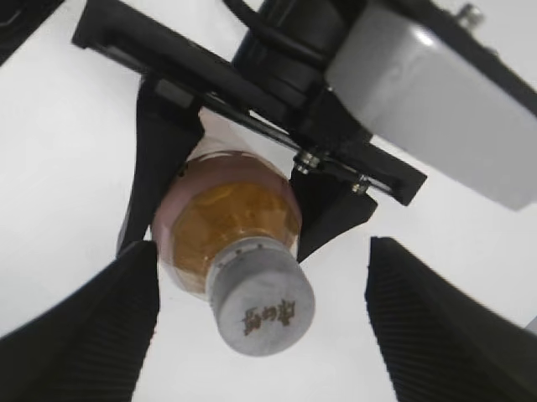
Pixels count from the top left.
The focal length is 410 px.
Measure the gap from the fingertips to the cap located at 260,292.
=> approximately 0.7 centimeters
